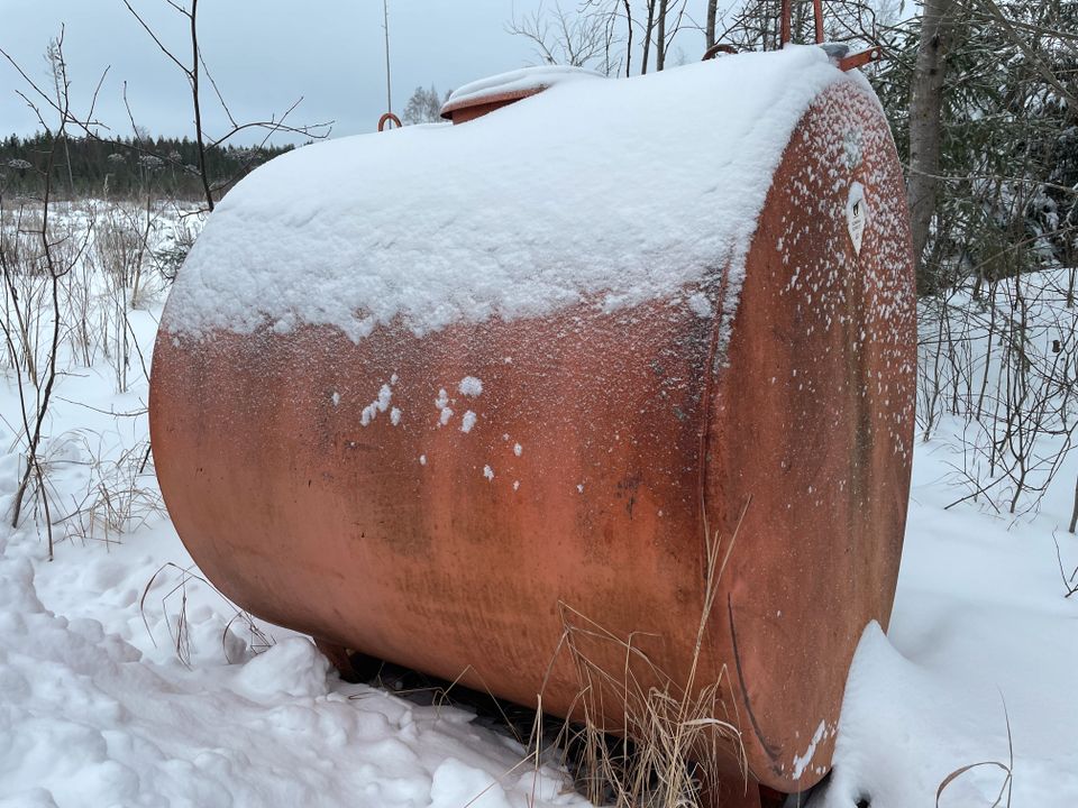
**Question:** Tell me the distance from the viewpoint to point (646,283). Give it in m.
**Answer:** 2.64

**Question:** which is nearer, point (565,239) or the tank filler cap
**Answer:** point (565,239)

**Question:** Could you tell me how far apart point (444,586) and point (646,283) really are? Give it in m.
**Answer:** 0.94

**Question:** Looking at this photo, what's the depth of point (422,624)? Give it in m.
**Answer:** 3.14

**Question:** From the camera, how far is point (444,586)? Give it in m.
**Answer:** 3.01

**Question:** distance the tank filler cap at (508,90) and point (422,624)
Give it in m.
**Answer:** 1.47

